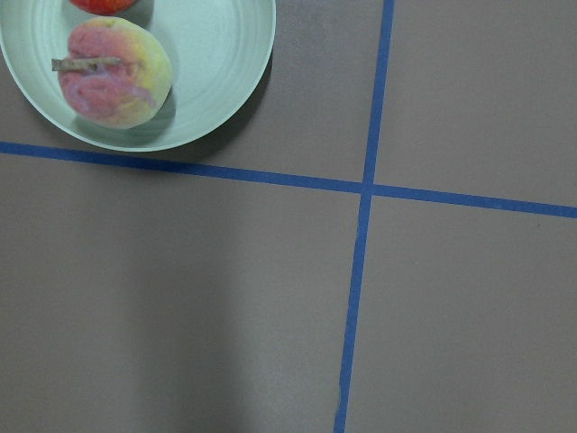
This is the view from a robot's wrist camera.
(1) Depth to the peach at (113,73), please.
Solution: 29.3 cm.
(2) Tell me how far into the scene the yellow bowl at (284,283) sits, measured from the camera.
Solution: Not visible.
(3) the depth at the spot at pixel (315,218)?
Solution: 38.5 cm.
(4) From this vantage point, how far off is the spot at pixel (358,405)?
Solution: 39.1 cm.
